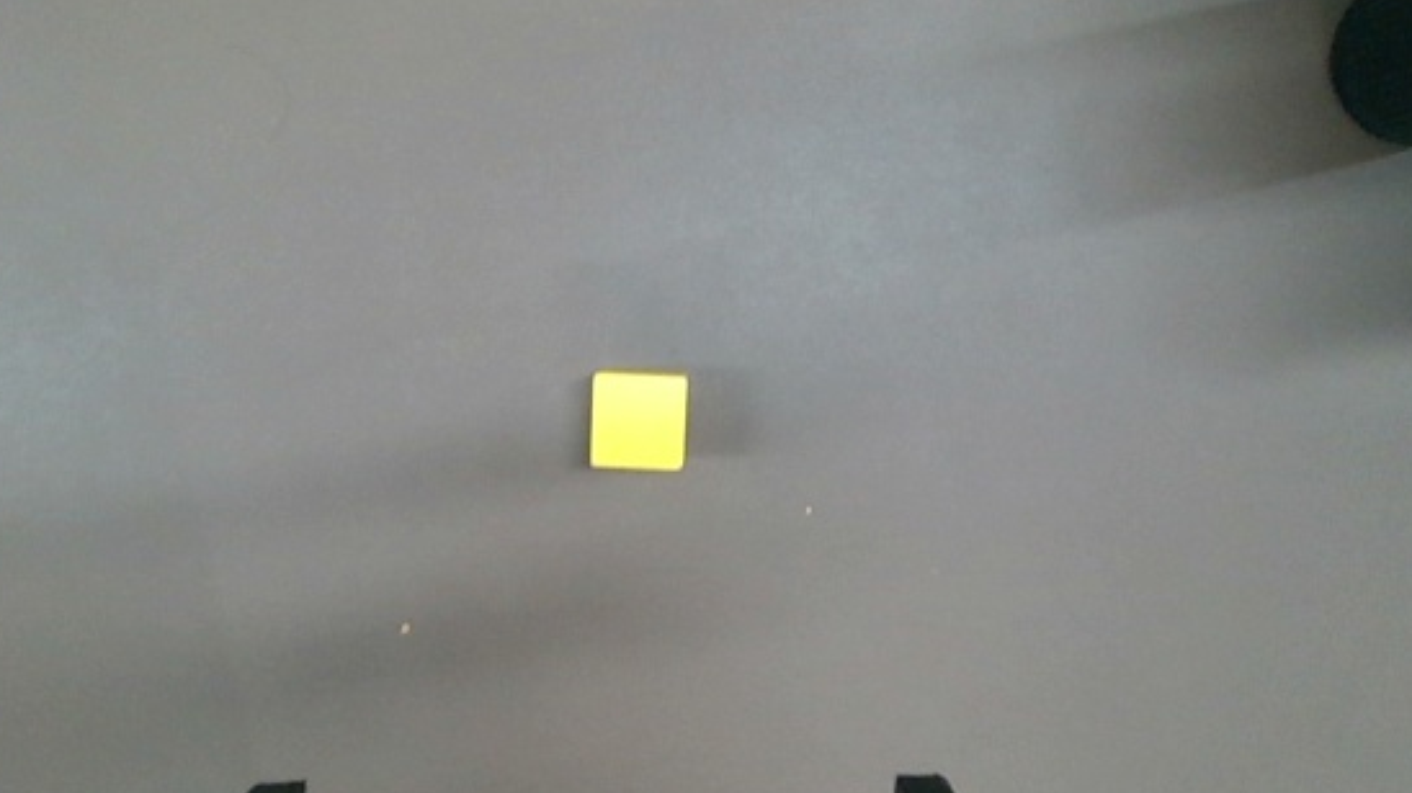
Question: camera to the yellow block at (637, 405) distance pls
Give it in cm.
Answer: 52.4

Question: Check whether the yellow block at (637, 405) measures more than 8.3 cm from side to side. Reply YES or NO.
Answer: NO

